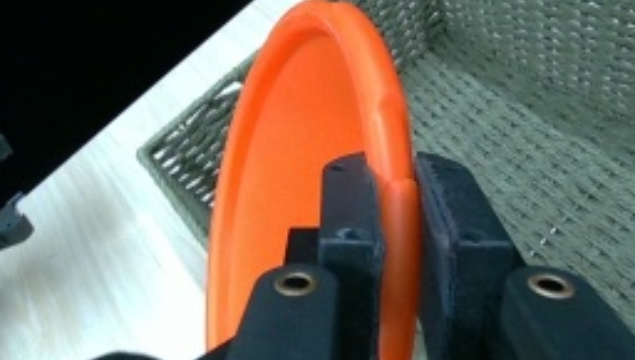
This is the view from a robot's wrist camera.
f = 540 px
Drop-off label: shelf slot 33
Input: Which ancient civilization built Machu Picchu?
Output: Machu Picchu was built by the Inca.
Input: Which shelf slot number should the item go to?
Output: The item should go to shelf slot 33.
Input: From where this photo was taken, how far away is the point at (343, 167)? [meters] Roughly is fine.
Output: 0.10
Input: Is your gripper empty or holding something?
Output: Holding something.
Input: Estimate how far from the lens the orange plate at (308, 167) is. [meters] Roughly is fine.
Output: 0.21
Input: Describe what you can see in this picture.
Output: Your dark gripper is holding an orange, round-rimmed object on its edge, with a greyish-green woven basket behind it on a pale surface.
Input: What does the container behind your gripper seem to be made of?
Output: It seems to be made of a woven, wicker-like material.
